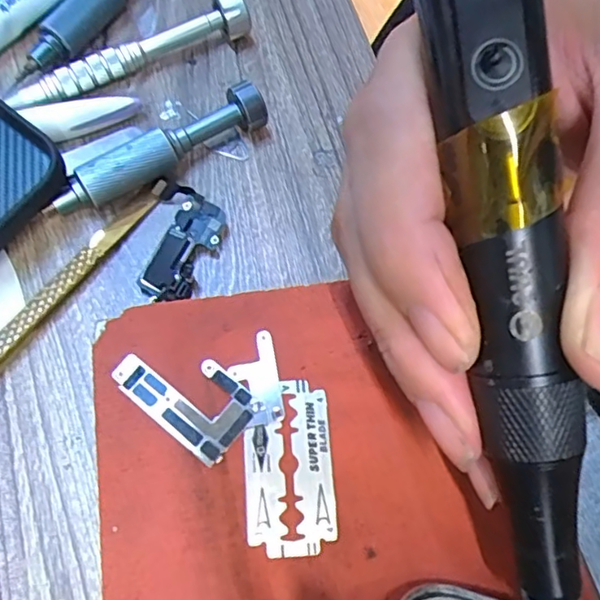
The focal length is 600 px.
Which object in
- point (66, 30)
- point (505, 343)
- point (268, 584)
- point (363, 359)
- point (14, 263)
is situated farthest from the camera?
point (66, 30)

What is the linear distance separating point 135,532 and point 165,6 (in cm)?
22.2

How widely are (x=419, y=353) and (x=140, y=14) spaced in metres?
0.215

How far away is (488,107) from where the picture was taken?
105 millimetres

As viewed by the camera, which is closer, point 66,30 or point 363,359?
point 363,359

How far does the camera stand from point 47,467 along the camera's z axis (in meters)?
0.187

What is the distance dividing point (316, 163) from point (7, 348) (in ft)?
0.417

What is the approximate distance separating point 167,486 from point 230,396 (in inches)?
1.06

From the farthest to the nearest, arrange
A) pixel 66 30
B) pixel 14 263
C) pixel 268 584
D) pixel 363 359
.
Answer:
pixel 66 30 > pixel 14 263 > pixel 363 359 > pixel 268 584

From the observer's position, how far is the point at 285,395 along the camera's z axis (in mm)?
158

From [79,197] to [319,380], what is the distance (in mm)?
113

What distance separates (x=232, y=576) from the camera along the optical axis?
5.57 inches

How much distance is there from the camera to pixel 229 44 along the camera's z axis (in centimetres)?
25.0

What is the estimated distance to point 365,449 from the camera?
15.3cm

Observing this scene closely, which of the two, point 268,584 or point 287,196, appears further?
point 287,196

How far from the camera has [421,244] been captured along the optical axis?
112 millimetres

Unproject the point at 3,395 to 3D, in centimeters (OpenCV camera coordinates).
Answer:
(-9.6, 3.1, 19.4)

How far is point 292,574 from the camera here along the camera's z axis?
14.3 cm

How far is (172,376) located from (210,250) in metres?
0.068

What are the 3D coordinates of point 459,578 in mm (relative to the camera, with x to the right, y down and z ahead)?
(38, 67, 144)

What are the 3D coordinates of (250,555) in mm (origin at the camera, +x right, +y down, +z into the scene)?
(-12, 61, 144)

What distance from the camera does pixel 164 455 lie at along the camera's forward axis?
0.494 feet
